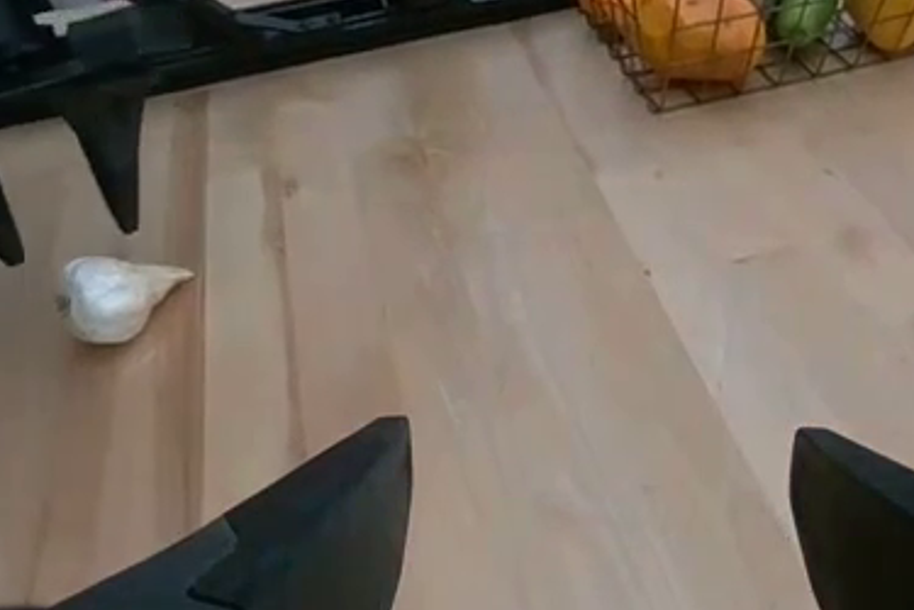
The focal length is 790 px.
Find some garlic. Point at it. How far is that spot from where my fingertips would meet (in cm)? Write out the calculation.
Where the fingertips would meet: pixel (616, 451), depth ≈ 10.9 cm
Garlic: pixel (110, 291), depth ≈ 39.6 cm
Ahead = object depth - fingertip depth = 39.6 - 10.9 = 28.7 cm
Right of the fingertips ≈ -22.6 cm
Down from the fingertips ≈ -3.1 cm
Distance = √(ahead² + right² + down²) = √(28.7² + (-22.6)² + (-3.1)²) = 36.7 cm
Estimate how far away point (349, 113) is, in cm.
55.2
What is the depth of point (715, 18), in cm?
49.6
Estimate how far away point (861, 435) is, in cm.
34.9
